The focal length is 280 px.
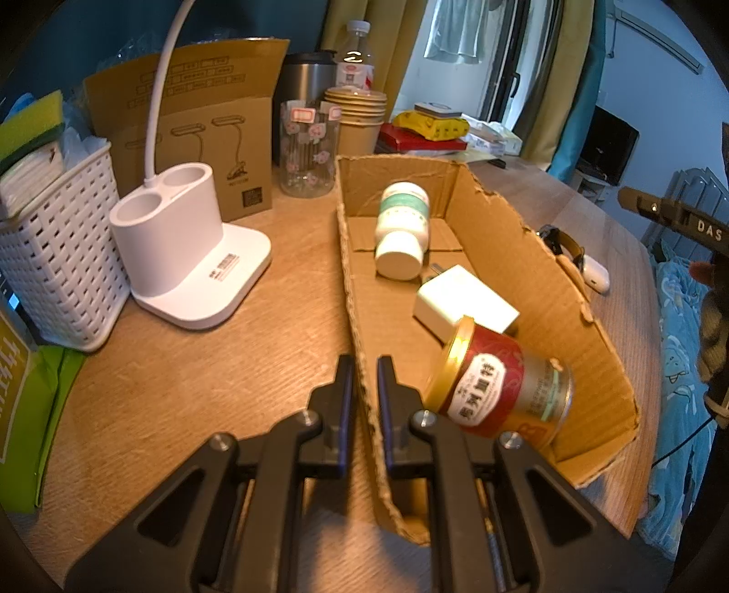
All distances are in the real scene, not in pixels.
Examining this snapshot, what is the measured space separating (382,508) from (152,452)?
0.123 m

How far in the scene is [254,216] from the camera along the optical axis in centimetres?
25.6

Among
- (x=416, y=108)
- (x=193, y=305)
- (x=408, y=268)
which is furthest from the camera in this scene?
(x=416, y=108)

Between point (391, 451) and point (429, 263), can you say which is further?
point (429, 263)

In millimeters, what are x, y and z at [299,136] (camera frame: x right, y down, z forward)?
(-62, -155, 238)

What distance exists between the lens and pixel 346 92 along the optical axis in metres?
0.245

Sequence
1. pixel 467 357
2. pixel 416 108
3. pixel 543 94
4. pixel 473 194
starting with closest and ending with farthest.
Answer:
1. pixel 467 357
2. pixel 473 194
3. pixel 416 108
4. pixel 543 94

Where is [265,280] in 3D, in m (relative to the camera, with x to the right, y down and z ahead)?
(-0.072, -0.011, 0.198)

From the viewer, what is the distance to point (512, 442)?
6.3 cm

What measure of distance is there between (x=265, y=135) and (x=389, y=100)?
13.03 inches

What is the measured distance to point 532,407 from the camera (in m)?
0.091

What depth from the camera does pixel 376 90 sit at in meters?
0.390

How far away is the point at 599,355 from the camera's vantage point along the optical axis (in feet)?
0.337

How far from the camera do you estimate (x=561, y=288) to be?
0.131 m

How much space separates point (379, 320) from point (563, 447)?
146 millimetres

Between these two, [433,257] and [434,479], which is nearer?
[434,479]

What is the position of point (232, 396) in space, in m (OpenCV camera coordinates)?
(-0.072, 0.056, 0.136)

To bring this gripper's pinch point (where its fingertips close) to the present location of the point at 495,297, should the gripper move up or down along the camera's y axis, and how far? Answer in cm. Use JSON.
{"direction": "up", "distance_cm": 3.3}

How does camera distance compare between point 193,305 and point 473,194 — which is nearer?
point 193,305

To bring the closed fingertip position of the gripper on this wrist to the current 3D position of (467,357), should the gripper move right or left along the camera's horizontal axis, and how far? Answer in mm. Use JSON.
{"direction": "right", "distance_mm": 40}

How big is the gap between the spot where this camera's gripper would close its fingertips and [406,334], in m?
0.055

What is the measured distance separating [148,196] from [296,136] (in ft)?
0.509

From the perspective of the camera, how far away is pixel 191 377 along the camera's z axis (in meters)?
0.137

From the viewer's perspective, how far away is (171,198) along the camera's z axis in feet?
0.459

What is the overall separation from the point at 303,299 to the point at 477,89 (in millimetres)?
1879

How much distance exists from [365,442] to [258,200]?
9.25 inches

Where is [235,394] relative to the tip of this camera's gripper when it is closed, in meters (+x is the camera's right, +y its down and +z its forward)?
(-0.070, 0.020, 0.006)
